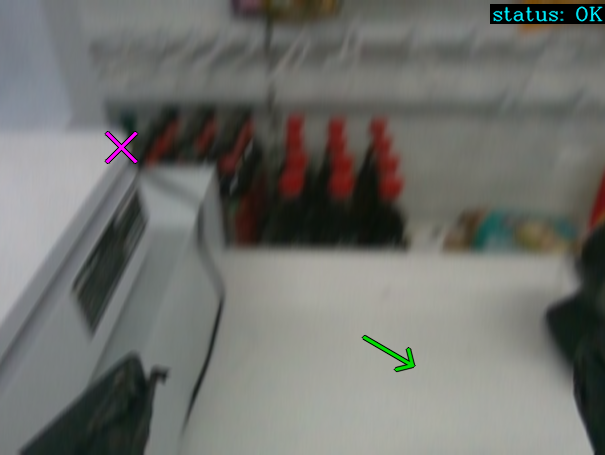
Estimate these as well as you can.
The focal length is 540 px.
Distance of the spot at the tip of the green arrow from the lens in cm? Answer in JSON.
{"answer_cm": 43.9}
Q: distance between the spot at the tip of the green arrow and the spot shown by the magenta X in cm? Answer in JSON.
{"answer_cm": 28.2}
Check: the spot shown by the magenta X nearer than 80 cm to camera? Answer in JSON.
{"answer": true}
